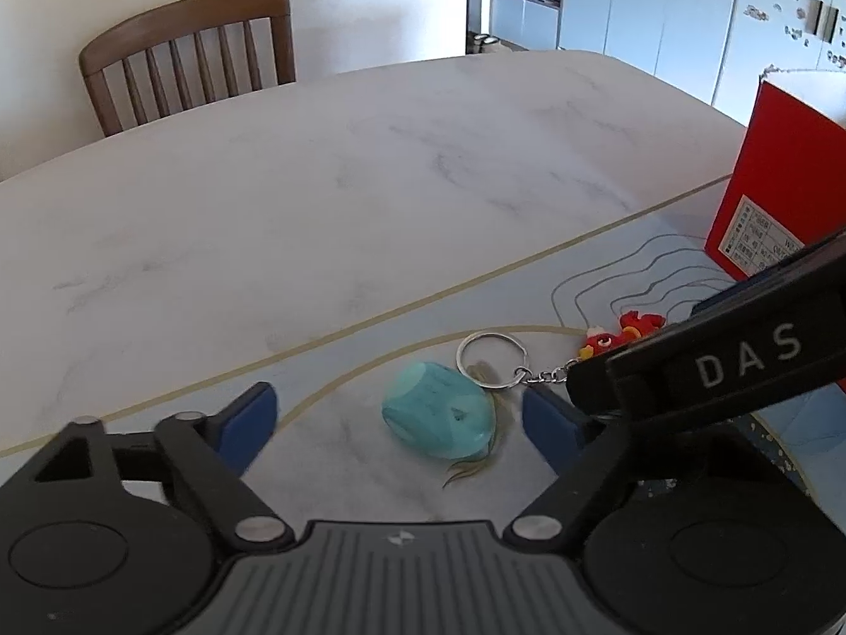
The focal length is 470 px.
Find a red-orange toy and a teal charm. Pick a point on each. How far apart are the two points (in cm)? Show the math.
Red-orange toy: pixel (633, 324), depth ≈ 18.5 cm
Teal charm: pixel (441, 413), depth ≈ 14.8 cm
Gap across the image ≈ 9.0 cm
Depth gap = 18.5 − 14.8 = 3.7 cm
Distance = √(gap across the image² + depth gap²) = √(9.0² + 3.7²) = 9.7 cm
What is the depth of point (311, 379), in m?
0.18
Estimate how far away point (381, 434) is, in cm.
16.6
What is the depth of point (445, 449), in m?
0.14
